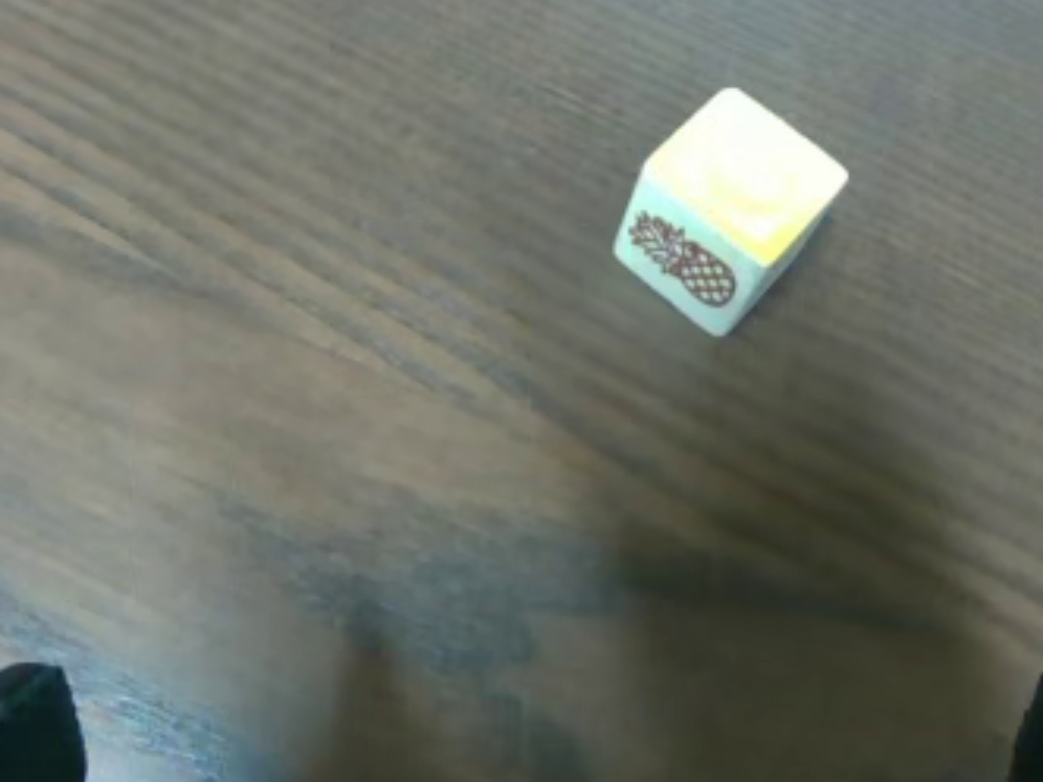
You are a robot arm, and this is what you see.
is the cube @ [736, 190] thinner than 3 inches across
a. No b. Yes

b

